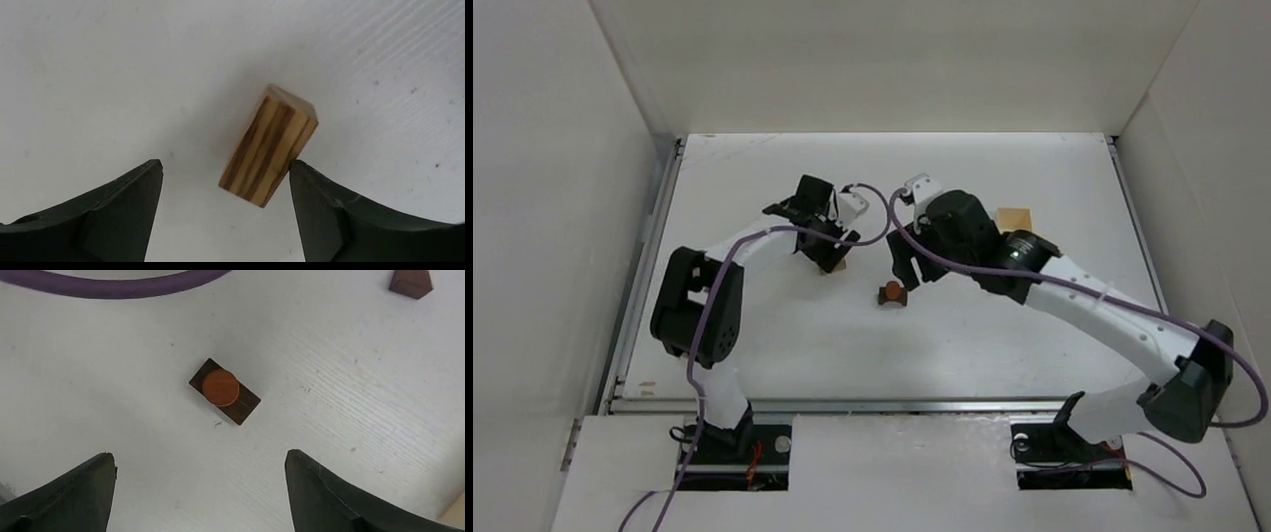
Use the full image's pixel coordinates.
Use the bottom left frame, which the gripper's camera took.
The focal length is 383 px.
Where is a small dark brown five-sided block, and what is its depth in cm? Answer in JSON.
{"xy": [411, 281], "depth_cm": 32.5}
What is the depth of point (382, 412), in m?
0.348
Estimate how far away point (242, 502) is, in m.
0.358
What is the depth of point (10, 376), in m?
0.382
